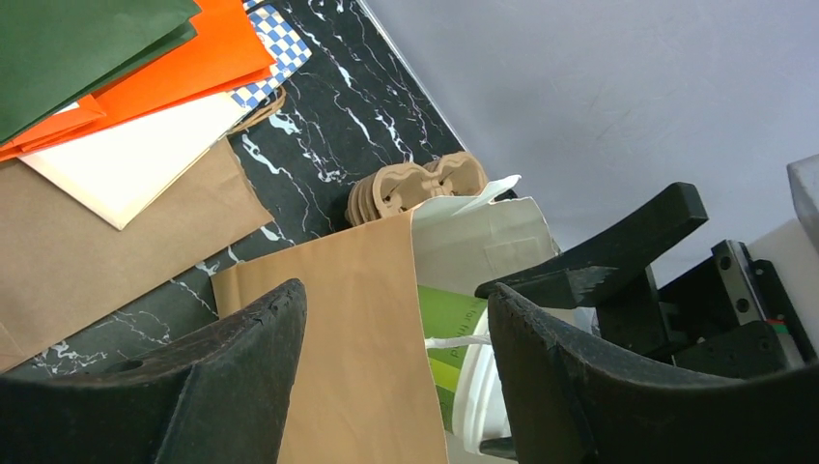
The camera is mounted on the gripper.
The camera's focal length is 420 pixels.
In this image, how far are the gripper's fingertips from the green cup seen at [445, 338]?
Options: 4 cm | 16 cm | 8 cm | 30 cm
8 cm
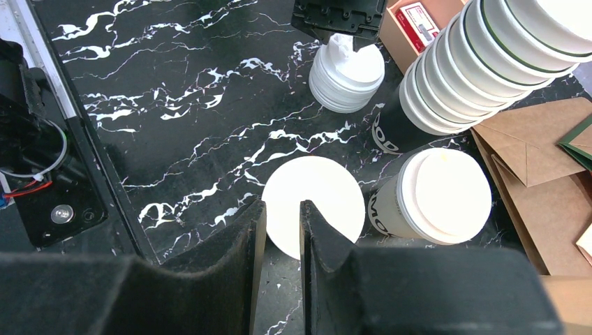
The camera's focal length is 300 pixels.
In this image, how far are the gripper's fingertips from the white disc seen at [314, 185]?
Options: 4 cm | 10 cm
10 cm
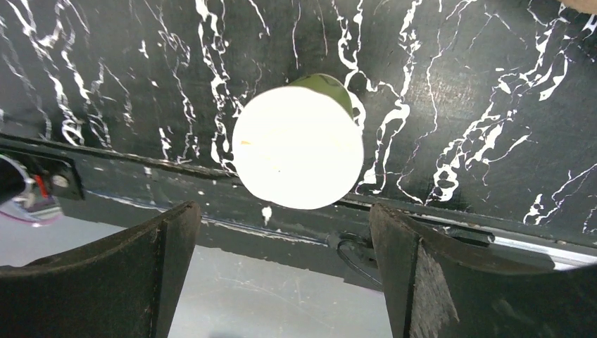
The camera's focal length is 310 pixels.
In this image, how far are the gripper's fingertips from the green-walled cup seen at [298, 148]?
6 cm
